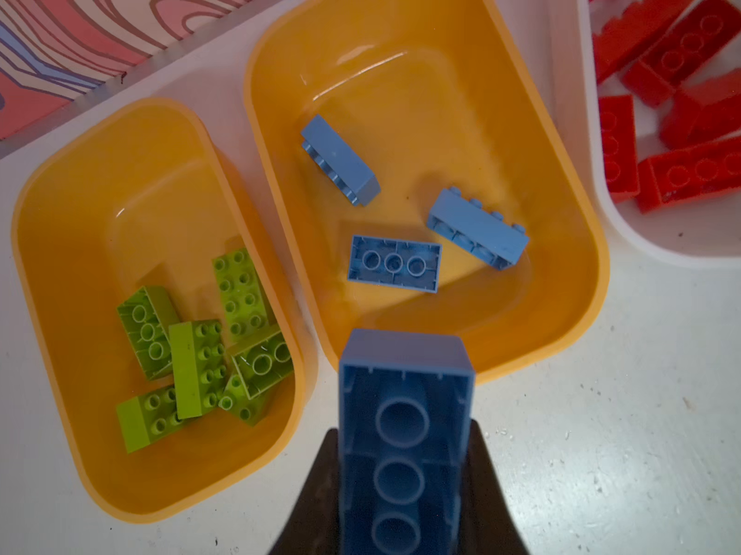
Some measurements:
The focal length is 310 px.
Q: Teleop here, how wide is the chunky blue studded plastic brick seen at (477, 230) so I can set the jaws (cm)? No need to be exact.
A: 3 cm
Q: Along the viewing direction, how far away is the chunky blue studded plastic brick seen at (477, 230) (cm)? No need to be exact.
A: 20 cm
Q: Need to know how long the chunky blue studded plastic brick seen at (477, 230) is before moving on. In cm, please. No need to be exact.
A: 6 cm
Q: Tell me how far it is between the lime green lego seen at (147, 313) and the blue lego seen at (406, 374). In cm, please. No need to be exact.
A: 25 cm
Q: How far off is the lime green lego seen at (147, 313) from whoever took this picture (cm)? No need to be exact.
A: 25 cm
